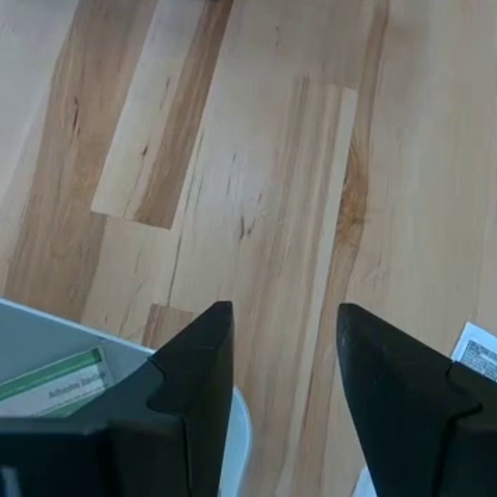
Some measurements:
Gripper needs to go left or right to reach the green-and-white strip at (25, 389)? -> left
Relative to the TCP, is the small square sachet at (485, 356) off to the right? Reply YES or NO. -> YES
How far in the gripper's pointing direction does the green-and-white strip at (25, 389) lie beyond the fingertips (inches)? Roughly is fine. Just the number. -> 3
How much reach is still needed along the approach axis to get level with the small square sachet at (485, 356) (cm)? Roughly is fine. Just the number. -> 11
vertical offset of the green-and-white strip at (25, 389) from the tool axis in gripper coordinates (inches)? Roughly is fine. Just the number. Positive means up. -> -3
